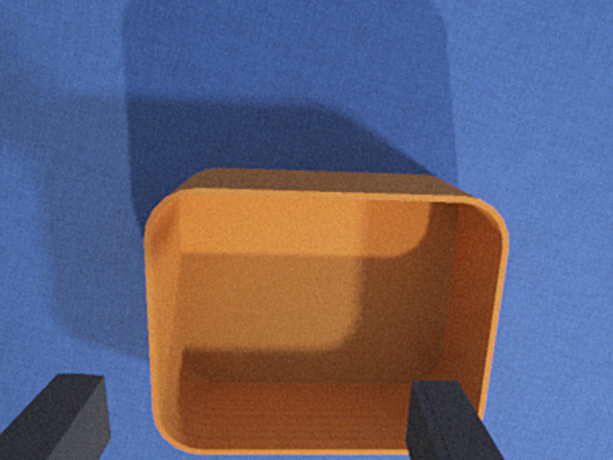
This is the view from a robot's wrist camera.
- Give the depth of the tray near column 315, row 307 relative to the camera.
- 0.199 metres
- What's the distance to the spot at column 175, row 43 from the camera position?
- 0.172 metres
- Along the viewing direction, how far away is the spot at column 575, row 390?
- 0.219 metres
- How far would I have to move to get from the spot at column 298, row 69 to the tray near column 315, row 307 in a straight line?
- 0.096 metres
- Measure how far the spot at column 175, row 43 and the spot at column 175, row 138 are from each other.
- 0.034 metres
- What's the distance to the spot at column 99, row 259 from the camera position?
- 0.193 metres
